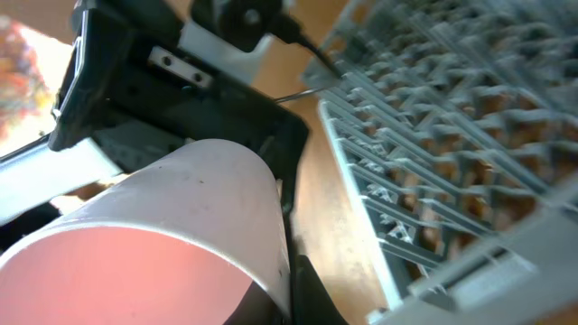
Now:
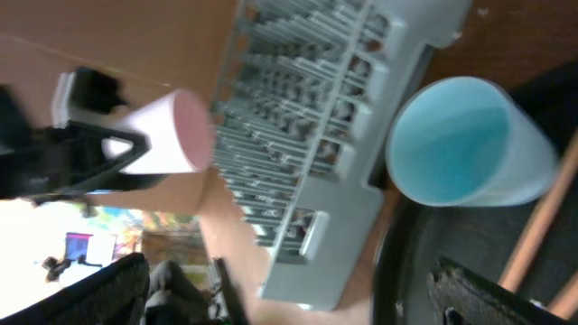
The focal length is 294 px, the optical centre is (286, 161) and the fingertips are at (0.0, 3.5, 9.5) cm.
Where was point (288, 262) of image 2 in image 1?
[436, 303]
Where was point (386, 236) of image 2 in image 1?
out of view
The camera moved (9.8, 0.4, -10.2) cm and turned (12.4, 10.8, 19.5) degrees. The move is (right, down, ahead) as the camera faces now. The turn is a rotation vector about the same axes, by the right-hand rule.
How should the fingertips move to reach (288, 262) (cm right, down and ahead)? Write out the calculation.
Same point in image 1: (436, 303)
Lens distortion: small
Corrected for the turn = (436, 303) rotated by (-12.4, -10.8, -19.5) degrees = (434, 318)
Parallax in x = 434 - 288 = 146 px
Pixels from centre = 434 - 286 = 148 px
Depth = (focal length * move right - pixels from centre * move ahead) / parallax = (294 * 9.8 - 148 * (-10.2)) / 146 = (2881.2 - (-1509.6)) / 146 = 4390.8 / 146 = 30.1 cm
Right of the camera = (x - centre x) * depth / focal length = (288 - 286) * 30.1 / 294 = 0.2 cm
Down from the camera = (y - centre y) * depth / focal length = (262 - 161) * 30.1 / 294 = 10.3 cm
Offset = (right, down, depth) - fingertips = (0.2, 10.3, 30.1) - (0.0, 3.5, 9.5) = (0.2, 6.8, 20.6) cm
Between the fingers? no
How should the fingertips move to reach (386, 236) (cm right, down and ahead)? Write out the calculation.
Same point in image 1: out of view, so can't triangulate
Depth by eye: about 27.7 cm
Right of the camera = (x - centre x) * depth / focal length = (386 - 286) * 27.7 / 294 = 9.4 cm
Down from the camera = (y - centre y) * depth / focal length = (236 - 161) * 27.7 / 294 = 7.1 cm
Offset = (right, down, depth) - fingertips = (9.4, 7.1, 27.7) - (0.0, 3.5, 9.5) = (9.4, 3.6, 18.2) cm
Between the fingers? no
